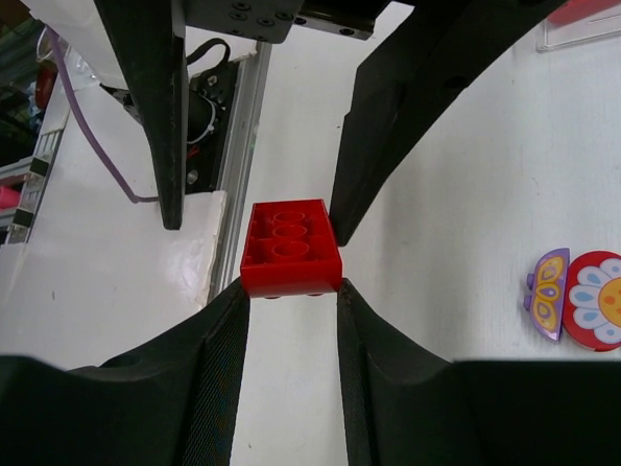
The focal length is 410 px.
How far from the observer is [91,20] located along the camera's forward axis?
1.136ft

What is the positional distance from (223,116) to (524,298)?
0.43m

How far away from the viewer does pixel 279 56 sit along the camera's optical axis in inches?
21.56

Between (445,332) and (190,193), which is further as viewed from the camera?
(190,193)

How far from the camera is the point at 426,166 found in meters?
0.39

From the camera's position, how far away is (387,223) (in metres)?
0.39

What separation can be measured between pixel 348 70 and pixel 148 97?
1.308 ft

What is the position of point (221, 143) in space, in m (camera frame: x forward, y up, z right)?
(0.549, 0.119, -0.118)

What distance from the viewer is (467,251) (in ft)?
1.12

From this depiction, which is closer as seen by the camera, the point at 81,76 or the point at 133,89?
the point at 133,89

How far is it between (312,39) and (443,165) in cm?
26.4

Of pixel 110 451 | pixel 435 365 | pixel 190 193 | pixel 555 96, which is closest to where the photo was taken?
pixel 110 451

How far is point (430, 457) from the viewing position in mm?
48

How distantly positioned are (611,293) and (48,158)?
37.30 inches

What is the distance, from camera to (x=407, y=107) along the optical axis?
0.12 metres

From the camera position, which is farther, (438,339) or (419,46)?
(438,339)

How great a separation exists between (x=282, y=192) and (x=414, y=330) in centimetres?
21.6

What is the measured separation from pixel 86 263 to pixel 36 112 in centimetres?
255.3

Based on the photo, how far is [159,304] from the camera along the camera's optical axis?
0.52m

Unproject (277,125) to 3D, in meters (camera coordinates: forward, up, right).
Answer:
(0.509, 0.132, -0.041)

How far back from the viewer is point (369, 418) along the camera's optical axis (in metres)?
0.07

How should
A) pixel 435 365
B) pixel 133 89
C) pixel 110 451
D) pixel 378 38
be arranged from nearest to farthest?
1. pixel 110 451
2. pixel 435 365
3. pixel 133 89
4. pixel 378 38

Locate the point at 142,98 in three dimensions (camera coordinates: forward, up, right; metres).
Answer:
(0.115, 0.038, -0.047)
